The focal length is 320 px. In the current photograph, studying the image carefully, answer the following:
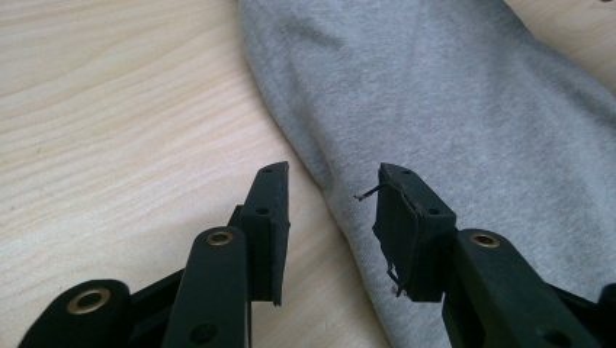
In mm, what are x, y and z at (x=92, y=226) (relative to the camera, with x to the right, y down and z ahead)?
(-88, 21, 128)

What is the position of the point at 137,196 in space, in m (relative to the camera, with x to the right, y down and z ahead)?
(-0.074, 0.010, 0.137)

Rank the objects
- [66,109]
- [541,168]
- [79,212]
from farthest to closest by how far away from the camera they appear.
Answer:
[541,168] → [66,109] → [79,212]

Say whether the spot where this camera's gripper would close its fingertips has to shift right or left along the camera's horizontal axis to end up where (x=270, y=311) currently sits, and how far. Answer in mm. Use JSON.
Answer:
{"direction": "left", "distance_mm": 24}

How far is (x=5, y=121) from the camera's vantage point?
0.467 feet

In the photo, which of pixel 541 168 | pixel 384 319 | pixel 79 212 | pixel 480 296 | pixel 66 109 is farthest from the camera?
pixel 541 168

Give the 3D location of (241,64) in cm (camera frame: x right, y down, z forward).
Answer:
(-3.9, -6.4, 18.4)

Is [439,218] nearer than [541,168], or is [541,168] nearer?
[439,218]

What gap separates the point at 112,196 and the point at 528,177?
0.21 metres

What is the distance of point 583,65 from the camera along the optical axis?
249mm

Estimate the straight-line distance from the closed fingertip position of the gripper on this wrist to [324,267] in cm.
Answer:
4.0

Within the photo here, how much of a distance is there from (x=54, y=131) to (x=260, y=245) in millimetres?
131

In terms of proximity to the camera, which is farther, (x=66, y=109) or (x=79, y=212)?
(x=66, y=109)

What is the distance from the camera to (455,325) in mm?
68

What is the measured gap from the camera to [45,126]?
0.14m

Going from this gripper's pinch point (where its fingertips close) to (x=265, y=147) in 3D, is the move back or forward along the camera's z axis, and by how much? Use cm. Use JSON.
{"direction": "forward", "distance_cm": 4.7}

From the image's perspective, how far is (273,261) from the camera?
7.8cm

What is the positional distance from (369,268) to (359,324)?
0.086 ft

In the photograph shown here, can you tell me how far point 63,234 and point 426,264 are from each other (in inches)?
5.32

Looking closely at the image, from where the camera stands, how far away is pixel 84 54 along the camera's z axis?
168mm

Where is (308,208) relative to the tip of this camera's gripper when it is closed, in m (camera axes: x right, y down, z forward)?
(-0.009, 0.008, 0.033)

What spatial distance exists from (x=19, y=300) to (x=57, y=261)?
16 millimetres

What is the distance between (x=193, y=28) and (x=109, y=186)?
0.364 feet

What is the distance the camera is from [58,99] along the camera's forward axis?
152mm

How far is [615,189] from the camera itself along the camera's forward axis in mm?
181

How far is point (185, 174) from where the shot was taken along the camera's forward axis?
0.15 meters
